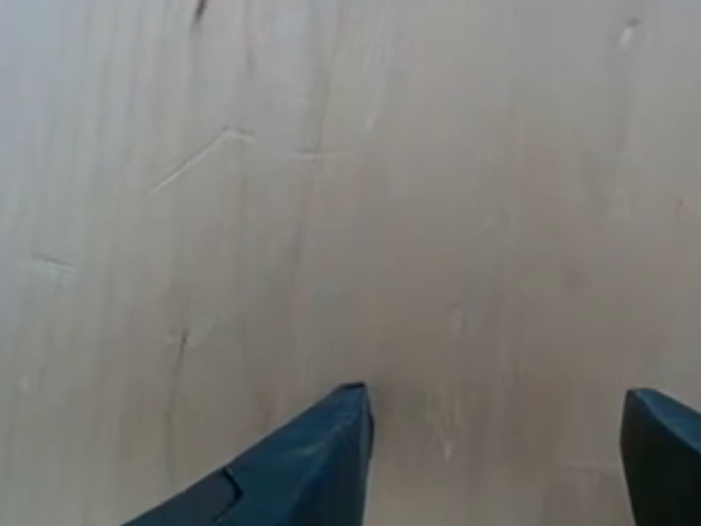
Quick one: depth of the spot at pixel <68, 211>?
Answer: 9.9 cm
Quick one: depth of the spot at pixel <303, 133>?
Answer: 10.1 cm
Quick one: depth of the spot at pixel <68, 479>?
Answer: 10.2 cm
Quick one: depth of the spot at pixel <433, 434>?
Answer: 10.5 cm
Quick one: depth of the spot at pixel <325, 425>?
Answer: 8.9 cm
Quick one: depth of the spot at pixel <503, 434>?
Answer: 10.6 cm
